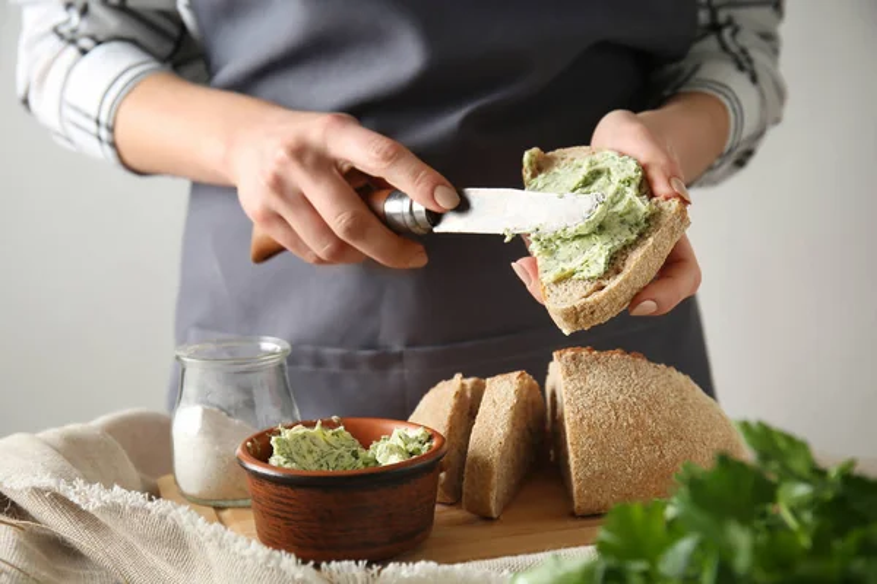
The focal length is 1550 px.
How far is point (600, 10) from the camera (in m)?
0.994
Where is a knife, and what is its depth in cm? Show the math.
Pixel: (467, 213)
Endpoints: (253, 231), (604, 199)
Apparent size = sqrt((604 - 253)**2 + (231 - 199)**2) = 352 px
Actual size ~ 19.6 cm
Distance = focal length * actual size / apparent size = 1550 * 19.6 / 352 = 86.3 cm
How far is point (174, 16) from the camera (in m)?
1.060
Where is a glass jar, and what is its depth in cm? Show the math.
Pixel: (225, 412)
Endpoints: (195, 502), (252, 337)
Apparent size = sqrt((252 - 195)**2 + (502 - 337)**2) = 175 px
Actual size ~ 9.9 cm
Distance = focal length * actual size / apparent size = 1550 * 9.9 / 175 = 87.7 cm
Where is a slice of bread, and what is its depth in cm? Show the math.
Pixel: (624, 263)
Endpoints: (589, 327), (643, 181)
Apparent size = sqrt((643 - 589)**2 + (327 - 181)**2) = 156 px
Actual size ~ 8.3 cm
Distance = focal length * actual size / apparent size = 1550 * 8.3 / 156 = 82.5 cm
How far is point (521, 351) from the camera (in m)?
1.023
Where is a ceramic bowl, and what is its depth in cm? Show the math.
Pixel: (344, 498)
Endpoints: (252, 501), (436, 495)
Apparent size = sqrt((436 - 252)**2 + (501 - 495)**2) = 184 px
Actual size ~ 9.1 cm
Distance = focal length * actual size / apparent size = 1550 * 9.1 / 184 = 76.7 cm
